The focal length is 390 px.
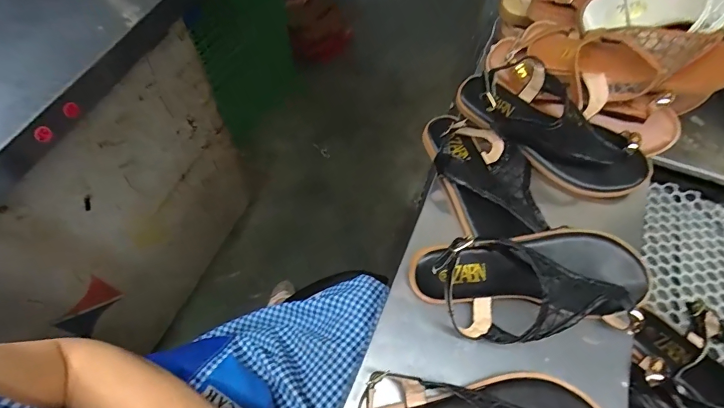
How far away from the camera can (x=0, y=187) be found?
20.01 inches

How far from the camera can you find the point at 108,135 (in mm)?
635

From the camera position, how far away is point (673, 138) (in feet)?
1.503

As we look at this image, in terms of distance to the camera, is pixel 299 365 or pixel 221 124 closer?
pixel 299 365

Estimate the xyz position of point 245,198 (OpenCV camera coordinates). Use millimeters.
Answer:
(-351, -17, 1173)

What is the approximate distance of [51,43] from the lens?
20.41 inches

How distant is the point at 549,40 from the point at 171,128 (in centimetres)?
69.7

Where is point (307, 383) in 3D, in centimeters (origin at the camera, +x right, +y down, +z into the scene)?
(-6.9, 22.6, 48.9)

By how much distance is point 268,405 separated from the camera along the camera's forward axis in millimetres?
468

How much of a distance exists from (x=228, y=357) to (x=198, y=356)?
3.6 centimetres

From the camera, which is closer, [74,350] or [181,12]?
[74,350]

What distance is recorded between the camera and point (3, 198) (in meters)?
0.520

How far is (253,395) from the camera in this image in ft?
1.547

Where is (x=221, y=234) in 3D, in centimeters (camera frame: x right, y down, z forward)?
(-39.7, 8.5, 109.7)

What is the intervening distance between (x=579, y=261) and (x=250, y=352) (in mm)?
410

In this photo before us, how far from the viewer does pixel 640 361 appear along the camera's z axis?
1.289 feet

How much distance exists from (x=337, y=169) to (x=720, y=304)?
1105mm

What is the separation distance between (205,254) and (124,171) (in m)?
0.367

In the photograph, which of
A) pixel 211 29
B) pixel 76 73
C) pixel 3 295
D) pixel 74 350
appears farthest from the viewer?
pixel 211 29

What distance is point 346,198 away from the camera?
1362 millimetres

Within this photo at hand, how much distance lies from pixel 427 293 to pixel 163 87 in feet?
2.088

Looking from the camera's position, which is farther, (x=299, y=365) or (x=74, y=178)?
(x=74, y=178)

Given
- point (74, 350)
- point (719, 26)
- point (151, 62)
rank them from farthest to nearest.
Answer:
point (151, 62), point (719, 26), point (74, 350)
